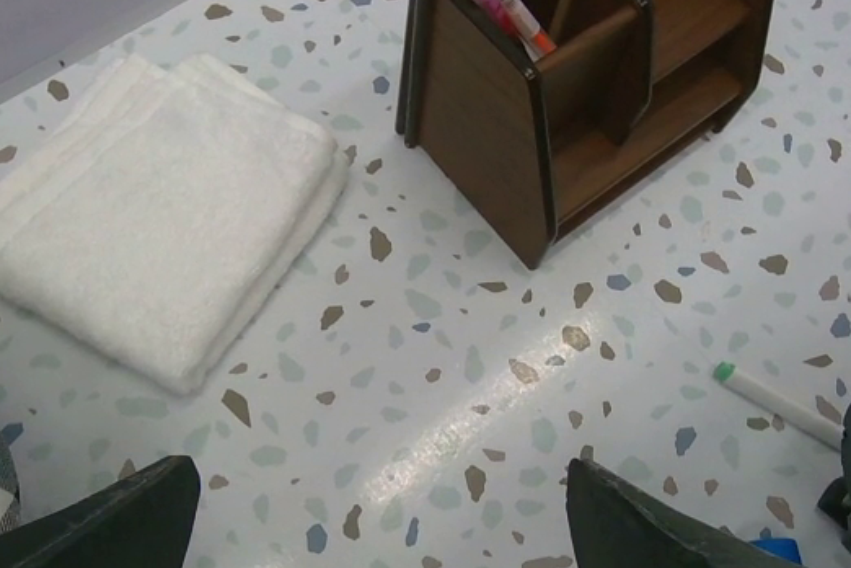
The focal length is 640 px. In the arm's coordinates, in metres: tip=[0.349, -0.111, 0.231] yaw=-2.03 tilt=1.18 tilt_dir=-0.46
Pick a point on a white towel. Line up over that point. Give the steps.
White towel: at (152, 226)
Spot straight below the gripper: (396, 540)
Offset right in the image ≈ -0.148 m
Offset up in the image ≈ 0.179 m
Image right, in the arm's axes = (cos(yaw), sin(yaw)) = (cos(-2.03), sin(-2.03)) = (-0.443, -0.896)
Image up, in the arm's axes = (-sin(yaw), cos(yaw)) = (0.896, -0.443)
Move = offset right × image right + offset up × image up = -0.148 × (-0.443, -0.896) + 0.179 × (0.896, -0.443) = (0.226, 0.053) m
Target = tip + move = (0.349, -0.111) + (0.226, 0.053) = (0.575, -0.058) m
Length of the move = √(0.226² + 0.053²) = 0.232 m
Lined up before the move (within 0.02 m)? 0.232 ≥ 0.02, so no
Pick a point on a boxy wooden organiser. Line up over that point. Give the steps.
Boxy wooden organiser: at (543, 139)
Spot straight below the gripper: (396, 540)
Offset right in the image ≈ 0.075 m
Offset up in the image ≈ 0.187 m
Image right, in the arm's axes = (cos(yaw), sin(yaw)) = (cos(-2.03), sin(-2.03)) = (-0.443, -0.896)
Image up, in the arm's axes = (-sin(yaw), cos(yaw)) = (0.896, -0.443)
Move = offset right × image right + offset up × image up = 0.075 × (-0.443, -0.896) + 0.187 × (0.896, -0.443) = (0.134, -0.150) m
Target = tip + move = (0.349, -0.111) + (0.134, -0.150) = (0.483, -0.261) m
Length of the move = √(0.134² + (-0.150)²) = 0.201 m
Lined up before the move (within 0.02 m)? 0.201 ≥ 0.02, so no
